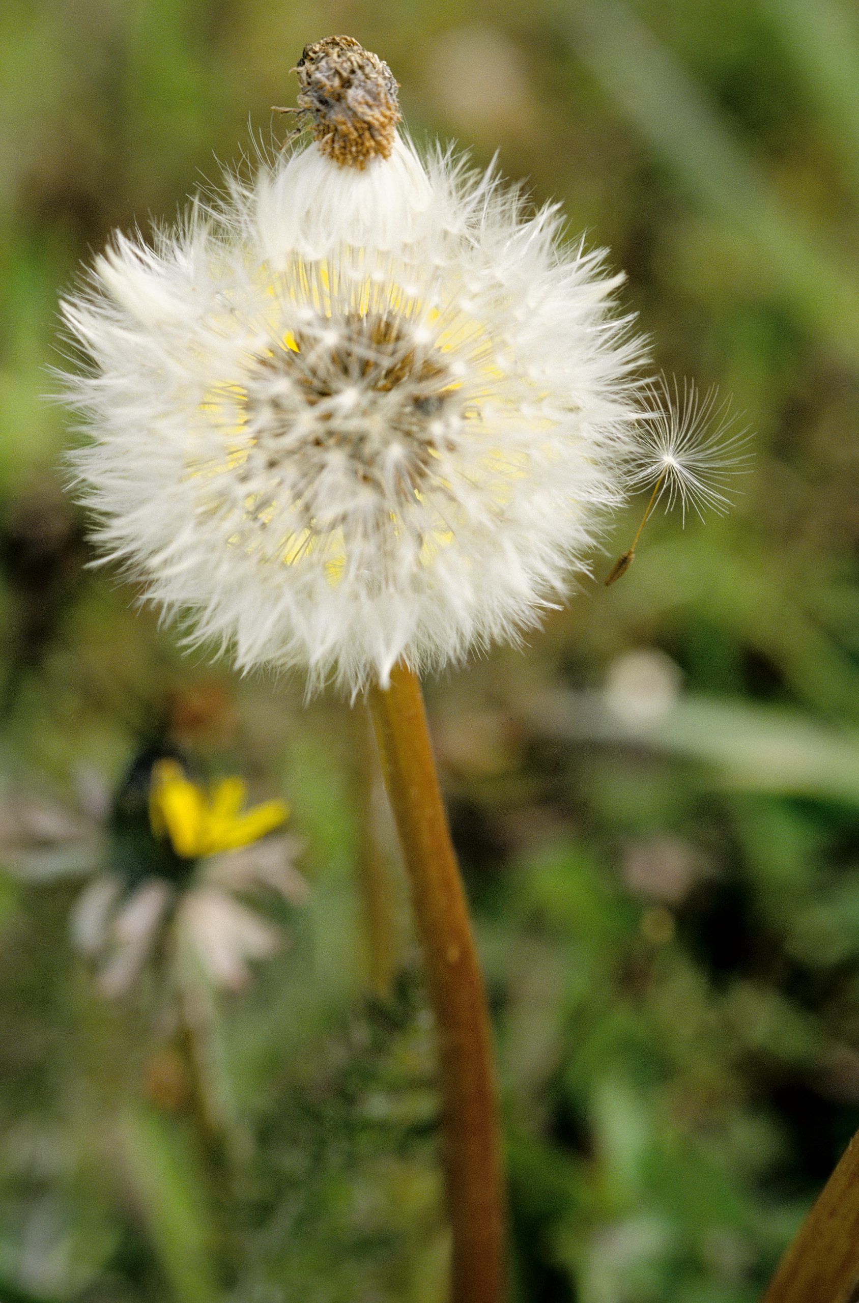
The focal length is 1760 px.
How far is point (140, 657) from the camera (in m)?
0.203
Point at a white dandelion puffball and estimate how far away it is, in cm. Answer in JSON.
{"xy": [356, 398], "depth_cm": 10.1}
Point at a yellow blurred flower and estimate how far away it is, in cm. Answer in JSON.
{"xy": [207, 813], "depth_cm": 14.7}
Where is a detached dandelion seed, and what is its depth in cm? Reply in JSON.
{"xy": [683, 455], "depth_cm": 11.2}
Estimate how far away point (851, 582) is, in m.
0.203
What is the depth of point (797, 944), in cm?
17.4
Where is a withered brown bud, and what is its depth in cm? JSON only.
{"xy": [348, 101], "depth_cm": 10.0}
